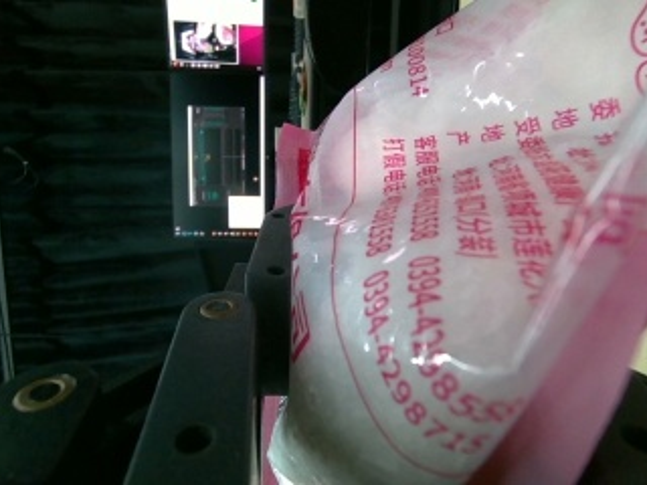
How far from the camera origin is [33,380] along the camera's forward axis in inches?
2.53

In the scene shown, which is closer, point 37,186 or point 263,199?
point 263,199

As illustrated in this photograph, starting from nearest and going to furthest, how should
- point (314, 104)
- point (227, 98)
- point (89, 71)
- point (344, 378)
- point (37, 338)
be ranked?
point (344, 378) < point (314, 104) < point (227, 98) < point (89, 71) < point (37, 338)

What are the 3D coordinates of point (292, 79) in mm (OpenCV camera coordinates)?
(-134, -704, 1900)

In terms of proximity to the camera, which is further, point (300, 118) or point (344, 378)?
point (300, 118)

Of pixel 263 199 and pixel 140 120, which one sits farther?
pixel 140 120

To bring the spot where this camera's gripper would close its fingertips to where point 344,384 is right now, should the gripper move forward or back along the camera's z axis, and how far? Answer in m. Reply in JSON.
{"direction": "back", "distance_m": 0.042}

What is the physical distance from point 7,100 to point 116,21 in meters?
0.714

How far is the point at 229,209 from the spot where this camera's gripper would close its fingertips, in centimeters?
200.9

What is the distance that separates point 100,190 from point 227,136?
899 mm

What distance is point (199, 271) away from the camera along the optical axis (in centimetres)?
249.2

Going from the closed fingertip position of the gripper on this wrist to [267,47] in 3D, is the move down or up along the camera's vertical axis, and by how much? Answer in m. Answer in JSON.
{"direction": "up", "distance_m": 0.892}

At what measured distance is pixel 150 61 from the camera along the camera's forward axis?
2283 millimetres

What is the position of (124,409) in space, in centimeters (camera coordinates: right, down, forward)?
(-3.1, 2.6, 7.0)

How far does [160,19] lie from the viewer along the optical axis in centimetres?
207.2

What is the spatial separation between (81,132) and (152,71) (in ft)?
1.646

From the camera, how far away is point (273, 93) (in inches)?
79.40

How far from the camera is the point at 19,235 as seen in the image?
2440mm

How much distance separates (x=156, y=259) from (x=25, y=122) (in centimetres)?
98.4

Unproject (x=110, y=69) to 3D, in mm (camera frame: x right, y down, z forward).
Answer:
(-1107, -899, 2291)

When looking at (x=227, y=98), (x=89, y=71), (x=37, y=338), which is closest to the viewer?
(x=227, y=98)

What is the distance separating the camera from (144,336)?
2.563 metres

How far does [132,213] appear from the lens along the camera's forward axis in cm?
243.2

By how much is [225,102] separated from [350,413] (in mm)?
2078

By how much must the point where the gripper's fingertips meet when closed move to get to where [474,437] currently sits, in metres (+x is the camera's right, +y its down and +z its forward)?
(0.009, 0.019, -0.053)

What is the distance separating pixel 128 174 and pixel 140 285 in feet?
2.052

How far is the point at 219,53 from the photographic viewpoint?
6.486 feet
